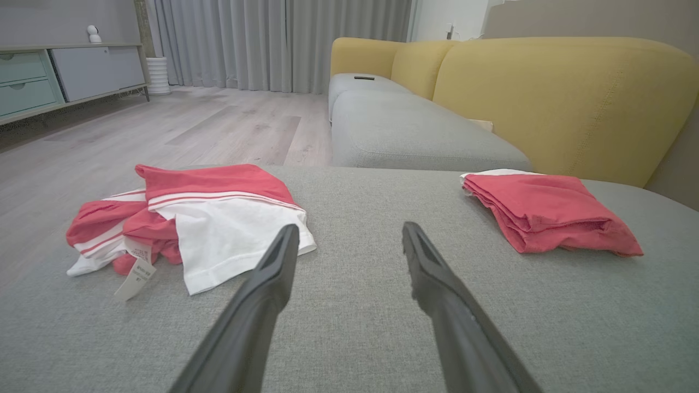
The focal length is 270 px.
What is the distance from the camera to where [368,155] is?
72.1cm

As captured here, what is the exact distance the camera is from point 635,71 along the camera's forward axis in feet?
1.946

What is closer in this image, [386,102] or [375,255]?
[375,255]

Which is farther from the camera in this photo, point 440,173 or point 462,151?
point 462,151

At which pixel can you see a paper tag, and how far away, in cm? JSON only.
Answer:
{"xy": [136, 275], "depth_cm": 21.9}

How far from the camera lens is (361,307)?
0.230m

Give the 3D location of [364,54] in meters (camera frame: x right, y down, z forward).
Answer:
(0.153, -1.562, 2.684)

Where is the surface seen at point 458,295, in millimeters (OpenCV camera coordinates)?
(29, 23, 71)

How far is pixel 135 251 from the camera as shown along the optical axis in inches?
9.13

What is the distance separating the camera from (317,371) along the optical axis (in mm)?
188

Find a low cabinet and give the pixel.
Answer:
[54, 76]

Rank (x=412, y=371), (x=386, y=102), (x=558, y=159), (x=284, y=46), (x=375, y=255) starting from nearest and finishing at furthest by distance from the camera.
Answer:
(x=412, y=371) < (x=375, y=255) < (x=558, y=159) < (x=386, y=102) < (x=284, y=46)

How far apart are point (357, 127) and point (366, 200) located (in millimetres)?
567

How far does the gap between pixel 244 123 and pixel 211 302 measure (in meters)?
2.156

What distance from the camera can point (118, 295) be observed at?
0.207m

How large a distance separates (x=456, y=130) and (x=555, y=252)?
0.653m

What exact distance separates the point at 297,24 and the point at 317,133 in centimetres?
217.0

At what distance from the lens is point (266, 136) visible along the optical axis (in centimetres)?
185.9

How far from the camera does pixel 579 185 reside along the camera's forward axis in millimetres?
349
